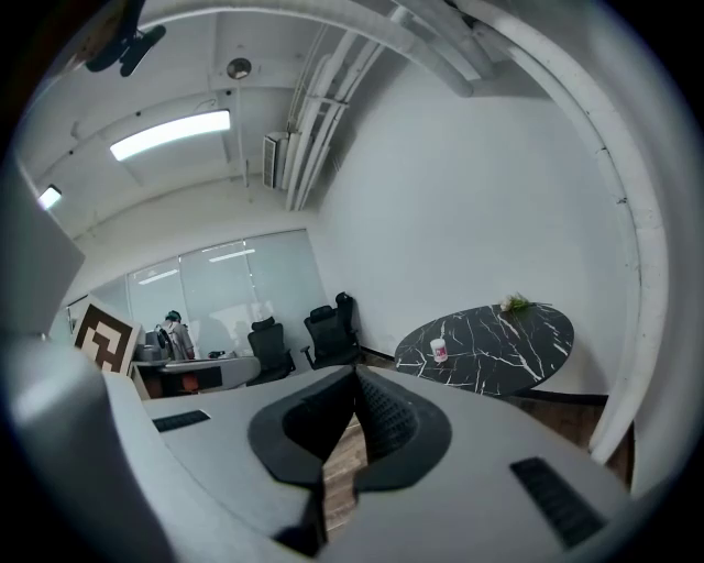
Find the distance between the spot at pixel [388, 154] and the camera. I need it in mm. Estimated at 1372 millimetres.
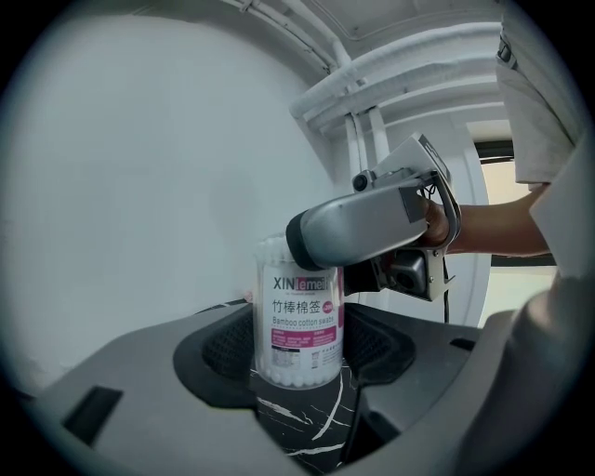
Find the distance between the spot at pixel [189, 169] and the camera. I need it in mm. Estimated at 514 millimetres.
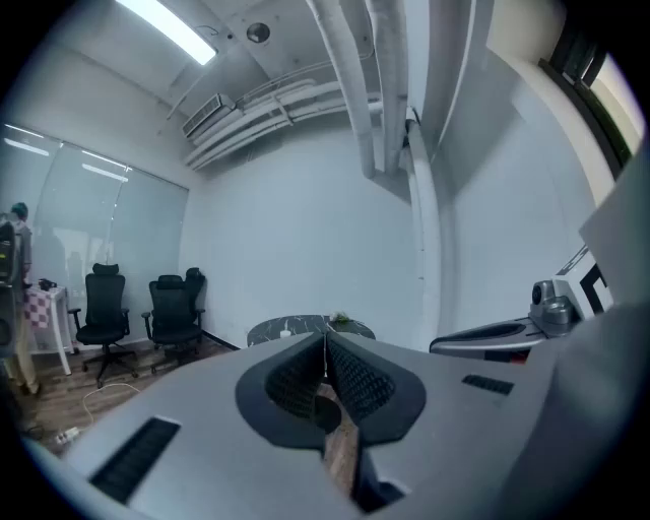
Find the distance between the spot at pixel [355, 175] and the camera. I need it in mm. Estimated at 1497 millimetres.
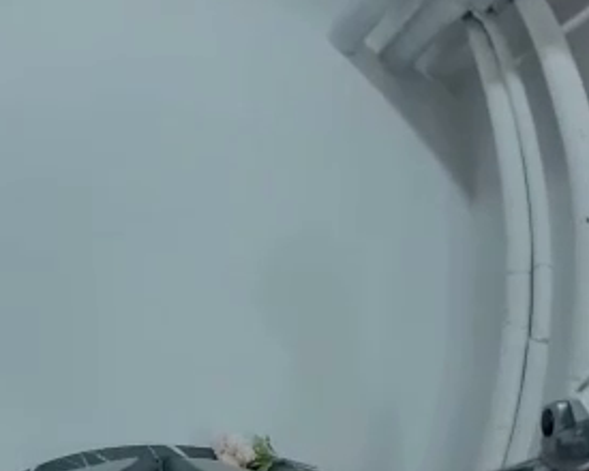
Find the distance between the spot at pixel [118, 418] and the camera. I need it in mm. Estimated at 642 millimetres.
